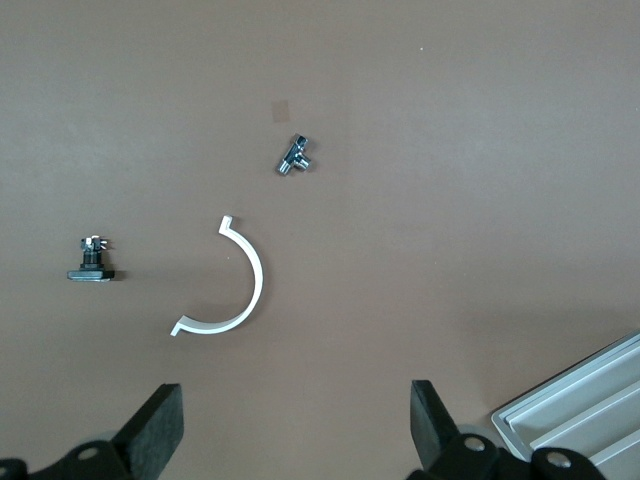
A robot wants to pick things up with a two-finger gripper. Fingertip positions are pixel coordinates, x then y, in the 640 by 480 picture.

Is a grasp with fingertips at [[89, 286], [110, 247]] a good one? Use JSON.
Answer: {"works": false, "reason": "slips"}

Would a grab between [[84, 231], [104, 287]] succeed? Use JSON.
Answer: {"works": true}

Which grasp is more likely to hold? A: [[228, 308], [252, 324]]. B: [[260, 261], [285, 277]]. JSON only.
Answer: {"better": "A", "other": "finger_hits_object"}

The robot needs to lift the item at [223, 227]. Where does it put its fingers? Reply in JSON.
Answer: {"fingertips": [[244, 295], [263, 304]]}

